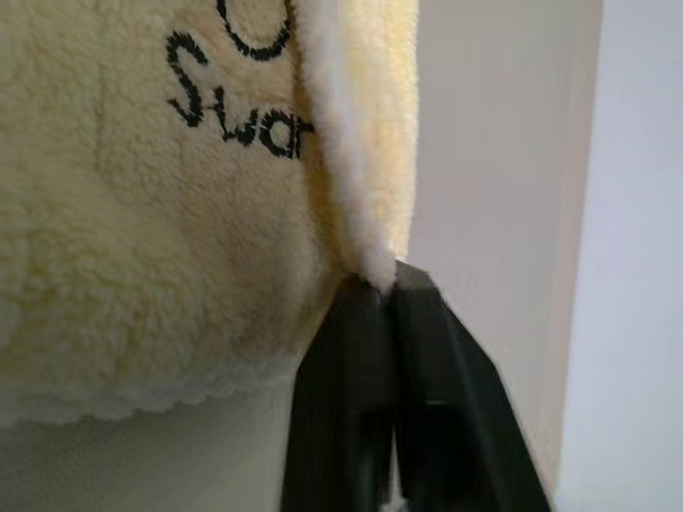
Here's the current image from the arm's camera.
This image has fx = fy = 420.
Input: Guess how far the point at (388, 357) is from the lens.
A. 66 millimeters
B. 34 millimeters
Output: A. 66 millimeters
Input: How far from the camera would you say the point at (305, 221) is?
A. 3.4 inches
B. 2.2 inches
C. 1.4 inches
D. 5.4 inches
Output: A. 3.4 inches
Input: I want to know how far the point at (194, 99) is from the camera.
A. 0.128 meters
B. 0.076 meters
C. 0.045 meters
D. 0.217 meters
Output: B. 0.076 meters
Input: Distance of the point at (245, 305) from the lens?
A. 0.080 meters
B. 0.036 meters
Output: A. 0.080 meters
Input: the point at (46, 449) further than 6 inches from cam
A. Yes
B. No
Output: B. No
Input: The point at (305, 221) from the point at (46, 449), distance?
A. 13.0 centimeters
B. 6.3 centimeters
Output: B. 6.3 centimeters
